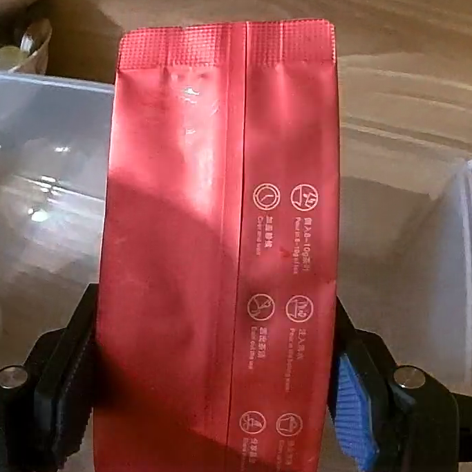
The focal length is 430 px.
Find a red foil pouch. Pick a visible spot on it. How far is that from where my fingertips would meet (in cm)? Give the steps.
Where the fingertips would meet: at (210, 306), depth ≈ 12.9 cm
Red foil pouch: at (223, 175), depth ≈ 9.2 cm
Ahead = object depth − fingertip depth = 9.2 − 12.9 = -3.7 cm
Right of the fingertips ≈ 0.2 cm
Down from the fingertips ≈ -3.9 cm
Straight-line distance = √(ahead² + right² + down²) = √((-3.7)² + 0.2² + (-3.9)²) = 5.4 cm
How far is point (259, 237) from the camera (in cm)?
8.9
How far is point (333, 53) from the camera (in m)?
0.090
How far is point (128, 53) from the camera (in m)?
0.101
